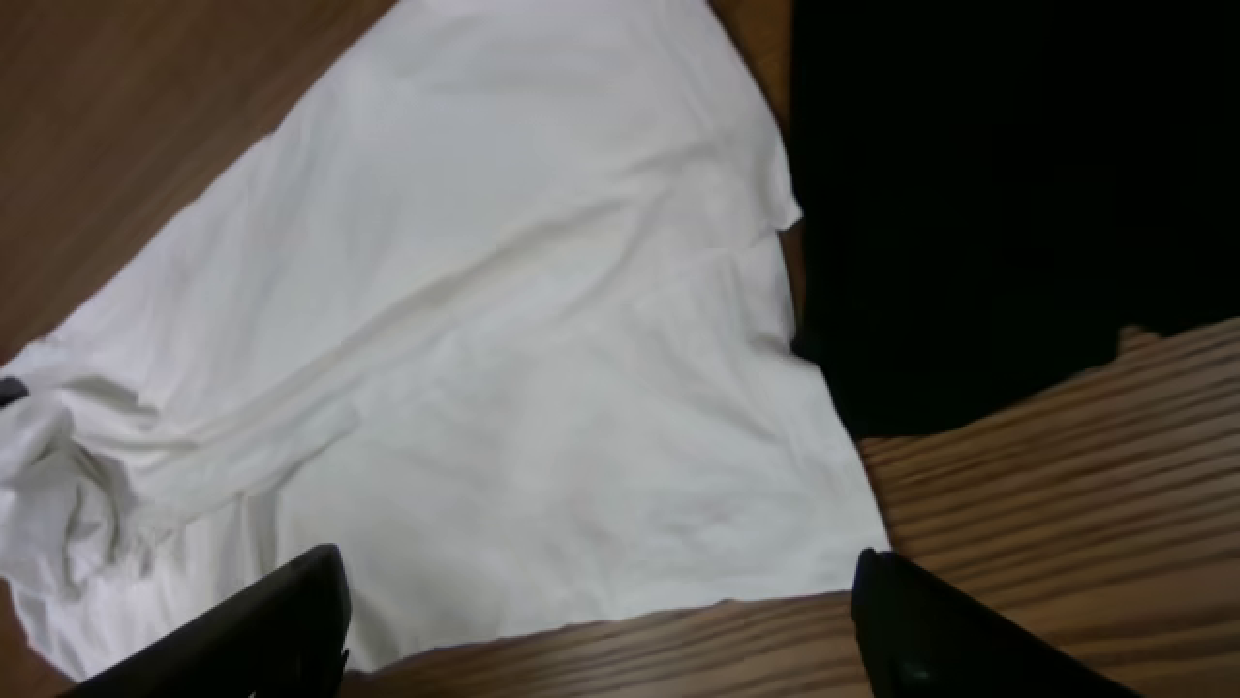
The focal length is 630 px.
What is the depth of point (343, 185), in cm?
32.6
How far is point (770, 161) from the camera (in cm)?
25.5
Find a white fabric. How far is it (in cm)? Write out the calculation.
Position in the image: (429, 359)
Endpoints: (357, 46), (457, 642)
Span in the image = √((457 − 357)² + (642 − 46)²) = 604 px
Physical span ≈ 32.7 cm
Distance from the camera = focal length × physical span ÷ span in the image = 630 × 32.7 ÷ 604 = 34.1 cm
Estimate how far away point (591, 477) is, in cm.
31.2
